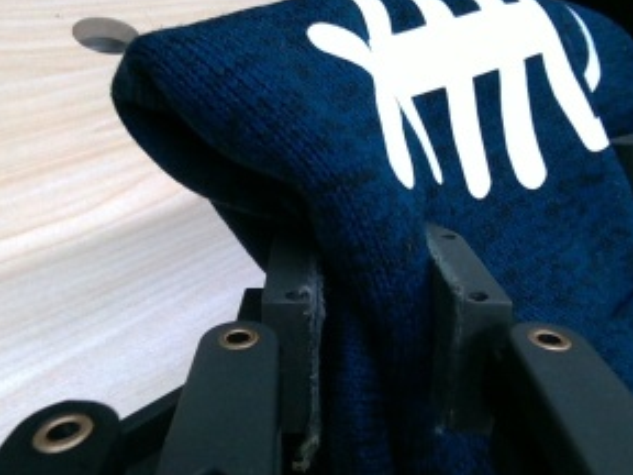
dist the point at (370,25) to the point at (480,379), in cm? 7.1
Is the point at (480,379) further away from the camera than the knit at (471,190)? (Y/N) N
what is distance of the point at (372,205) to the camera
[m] 0.081
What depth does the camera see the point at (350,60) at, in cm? 9.0
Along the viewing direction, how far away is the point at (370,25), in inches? 3.8
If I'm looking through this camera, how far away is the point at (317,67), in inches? 3.3
